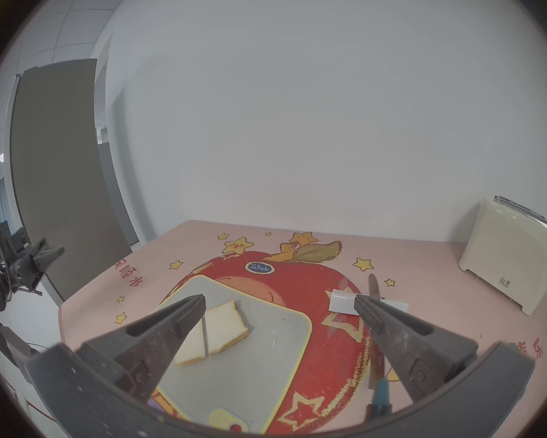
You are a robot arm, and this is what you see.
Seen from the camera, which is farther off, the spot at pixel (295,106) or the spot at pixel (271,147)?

the spot at pixel (271,147)

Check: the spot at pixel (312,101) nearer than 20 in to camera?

yes

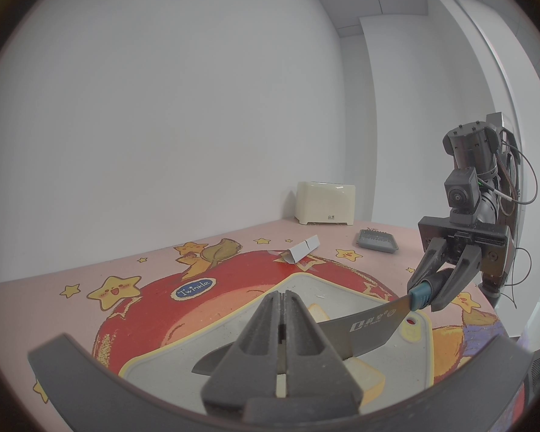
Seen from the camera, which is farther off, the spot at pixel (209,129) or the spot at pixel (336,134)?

the spot at pixel (336,134)

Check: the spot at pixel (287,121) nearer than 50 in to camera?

yes

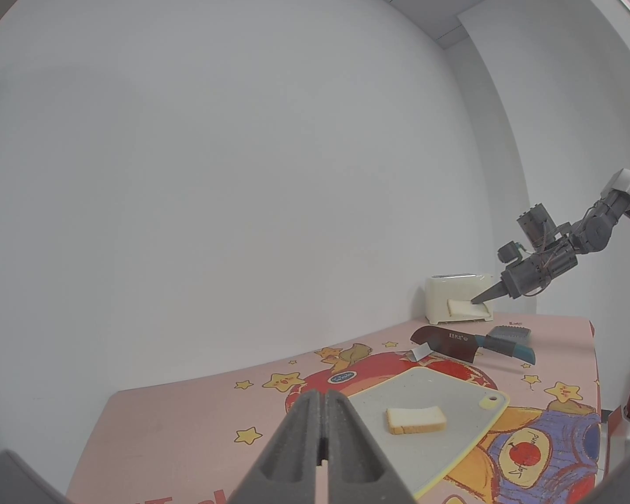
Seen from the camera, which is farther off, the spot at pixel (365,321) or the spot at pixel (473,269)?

the spot at pixel (473,269)

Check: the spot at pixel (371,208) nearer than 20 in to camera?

no

